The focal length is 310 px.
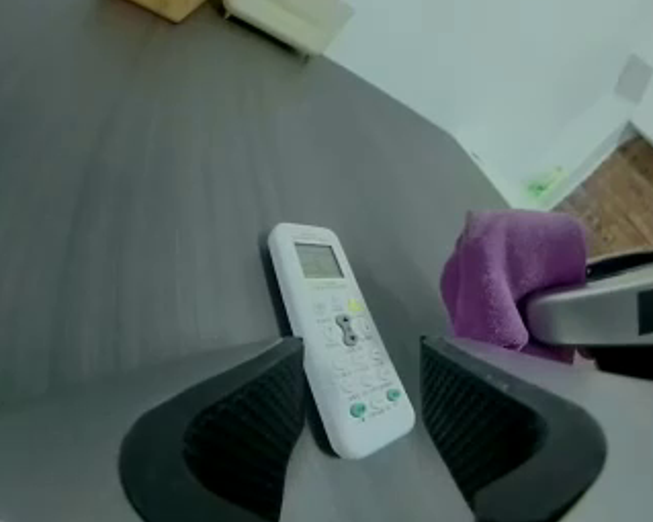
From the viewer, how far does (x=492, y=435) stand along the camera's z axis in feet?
0.216

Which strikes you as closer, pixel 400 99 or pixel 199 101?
pixel 199 101

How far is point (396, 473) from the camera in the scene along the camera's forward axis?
150mm

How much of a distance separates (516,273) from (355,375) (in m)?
0.090

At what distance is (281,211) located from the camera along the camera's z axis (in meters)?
0.222

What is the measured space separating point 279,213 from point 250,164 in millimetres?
49

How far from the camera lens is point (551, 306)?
0.117 meters

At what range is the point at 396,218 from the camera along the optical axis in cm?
32.0

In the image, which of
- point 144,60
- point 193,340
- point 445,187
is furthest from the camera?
point 445,187

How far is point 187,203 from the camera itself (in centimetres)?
17.6

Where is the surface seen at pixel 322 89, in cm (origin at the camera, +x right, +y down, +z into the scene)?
(-1.1, -27.2, 44.2)

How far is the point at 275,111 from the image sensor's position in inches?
12.06

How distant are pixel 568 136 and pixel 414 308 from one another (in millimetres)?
1610

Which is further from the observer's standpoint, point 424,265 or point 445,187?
point 445,187

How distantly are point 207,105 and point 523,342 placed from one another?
0.283 m

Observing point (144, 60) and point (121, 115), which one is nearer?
point (121, 115)

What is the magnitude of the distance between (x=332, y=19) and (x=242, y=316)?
1.647ft

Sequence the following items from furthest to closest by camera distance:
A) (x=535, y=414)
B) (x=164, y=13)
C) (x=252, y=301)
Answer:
(x=164, y=13)
(x=252, y=301)
(x=535, y=414)

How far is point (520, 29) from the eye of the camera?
0.641m

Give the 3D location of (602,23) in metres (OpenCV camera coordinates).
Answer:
(1.025, -0.832, 0.652)

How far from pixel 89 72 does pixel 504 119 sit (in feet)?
4.026

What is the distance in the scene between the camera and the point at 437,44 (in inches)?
25.25

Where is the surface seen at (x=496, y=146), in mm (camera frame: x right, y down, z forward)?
(696, -451, 1084)
